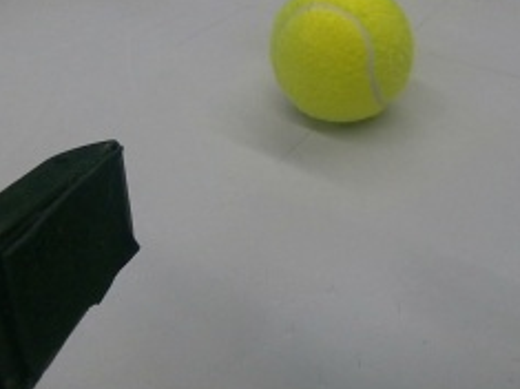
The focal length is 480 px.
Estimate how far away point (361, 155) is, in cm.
21.9
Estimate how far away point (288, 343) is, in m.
0.147
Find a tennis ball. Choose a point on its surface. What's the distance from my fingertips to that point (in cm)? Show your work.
Where the fingertips would meet: at (362, 180), depth ≈ 11.2 cm
Tennis ball: at (344, 38), depth ≈ 19.6 cm
Ahead = object depth - fingertip depth = 19.6 - 11.2 = 8.4 cm
Right of the fingertips ≈ -0.1 cm
Down from the fingertips ≈ -5.2 cm
Distance = √(ahead² + right² + down²) = √(8.4² + (-0.1)² + (-5.2)²) = 9.9 cm
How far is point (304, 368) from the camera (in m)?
0.141
